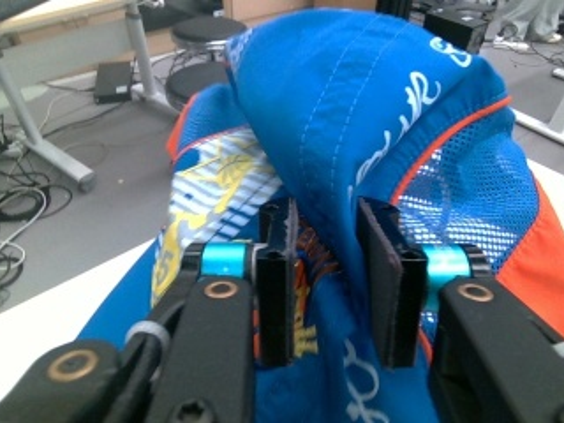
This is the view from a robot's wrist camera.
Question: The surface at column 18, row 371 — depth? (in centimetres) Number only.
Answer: 35

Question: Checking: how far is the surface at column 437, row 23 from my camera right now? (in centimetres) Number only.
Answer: 210

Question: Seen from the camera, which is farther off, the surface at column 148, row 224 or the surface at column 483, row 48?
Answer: surface at column 483, row 48

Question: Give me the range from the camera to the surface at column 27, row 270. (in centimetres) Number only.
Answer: 120

